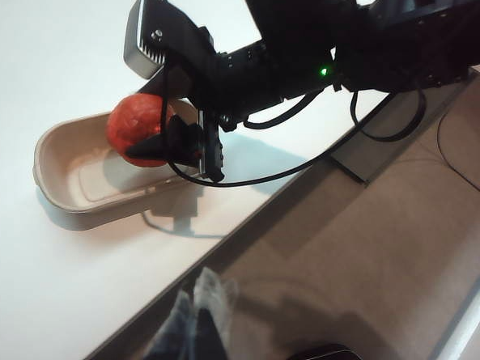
[request] How far apart sideways are the gripper tips and the orange located at 136,126, and in what direction, in inches?
[reply] 3.1 inches to the left
[request] How far apart sideways are the gripper tips and the lunchbox located at 50,179, and in what direction, in inches?
[reply] 7.1 inches to the left
[request] The orange located at 136,126: how far in front of the fingers, along the direction the hand points, in inches?
[reply] 10.0 inches
[request] How far ahead of the fingertips, along the gripper's axis, is the lunchbox located at 50,179, in inches?
[reply] 10.6 inches
